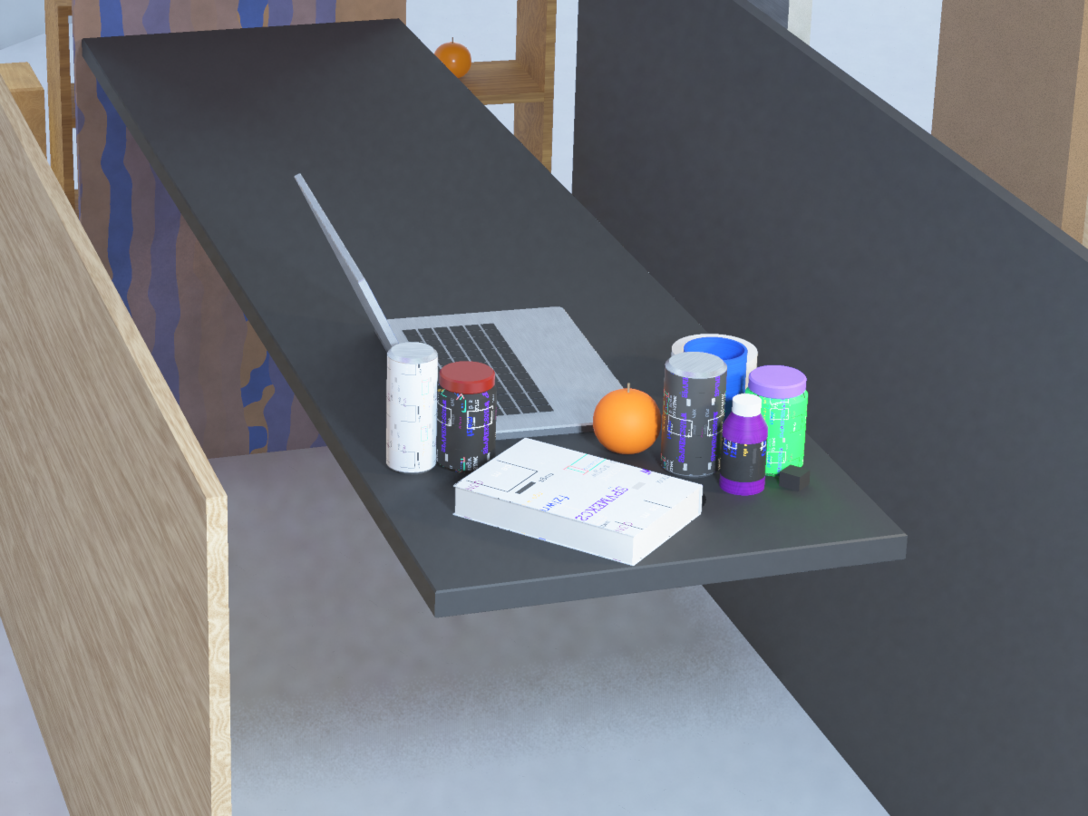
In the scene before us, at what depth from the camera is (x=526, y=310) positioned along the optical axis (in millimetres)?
3618

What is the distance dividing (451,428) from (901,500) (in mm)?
877

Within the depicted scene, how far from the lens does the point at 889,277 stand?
12.570 feet

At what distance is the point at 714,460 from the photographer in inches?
126.76

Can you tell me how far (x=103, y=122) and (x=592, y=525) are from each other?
1898mm

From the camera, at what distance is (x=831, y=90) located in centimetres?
394.7

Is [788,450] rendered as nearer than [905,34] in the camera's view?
Yes

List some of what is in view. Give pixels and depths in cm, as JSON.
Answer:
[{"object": "block", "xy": [794, 478], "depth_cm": 319.6}, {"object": "laptop", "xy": [513, 343], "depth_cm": 352.3}]

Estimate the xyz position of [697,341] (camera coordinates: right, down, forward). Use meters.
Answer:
(0.167, -0.073, 3.289)

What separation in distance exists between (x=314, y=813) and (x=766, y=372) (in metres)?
1.08

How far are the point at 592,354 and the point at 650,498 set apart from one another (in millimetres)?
434

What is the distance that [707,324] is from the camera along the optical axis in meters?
4.47

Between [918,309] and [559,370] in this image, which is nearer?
[559,370]

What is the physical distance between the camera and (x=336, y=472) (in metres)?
4.94

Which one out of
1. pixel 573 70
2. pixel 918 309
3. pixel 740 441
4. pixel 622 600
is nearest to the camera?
pixel 740 441

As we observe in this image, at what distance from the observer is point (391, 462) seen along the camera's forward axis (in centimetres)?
320.9

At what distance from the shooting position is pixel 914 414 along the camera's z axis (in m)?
3.80

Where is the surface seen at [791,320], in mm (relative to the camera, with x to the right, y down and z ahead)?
(340, -120, 4160)
